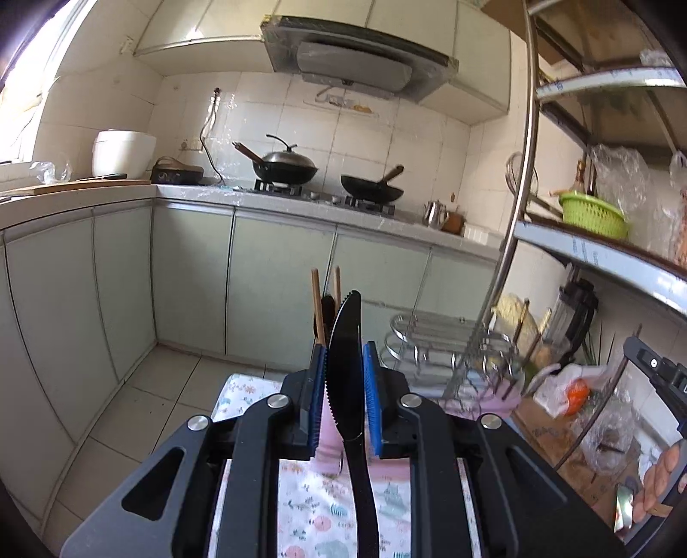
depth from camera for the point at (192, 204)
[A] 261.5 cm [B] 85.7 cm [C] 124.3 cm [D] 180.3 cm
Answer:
B
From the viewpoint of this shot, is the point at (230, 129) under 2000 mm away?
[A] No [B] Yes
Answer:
B
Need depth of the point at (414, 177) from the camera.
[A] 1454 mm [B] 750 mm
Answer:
A
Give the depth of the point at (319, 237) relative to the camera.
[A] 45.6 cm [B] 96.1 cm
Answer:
B
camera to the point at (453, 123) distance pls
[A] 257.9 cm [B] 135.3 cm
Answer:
B
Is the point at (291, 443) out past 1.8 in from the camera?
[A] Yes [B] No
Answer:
A
